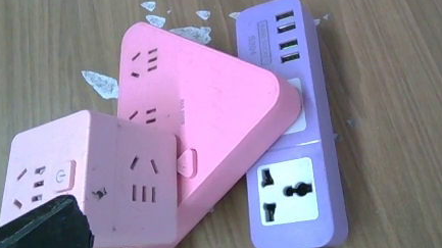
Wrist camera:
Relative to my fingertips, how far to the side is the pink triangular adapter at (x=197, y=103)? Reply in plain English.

Just about 4.5 centimeters to the left.

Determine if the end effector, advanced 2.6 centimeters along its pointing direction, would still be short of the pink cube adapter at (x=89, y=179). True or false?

True

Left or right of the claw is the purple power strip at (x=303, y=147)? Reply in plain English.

right

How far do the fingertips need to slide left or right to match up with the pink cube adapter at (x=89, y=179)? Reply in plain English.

My estimate is 7.9 centimeters to the left.

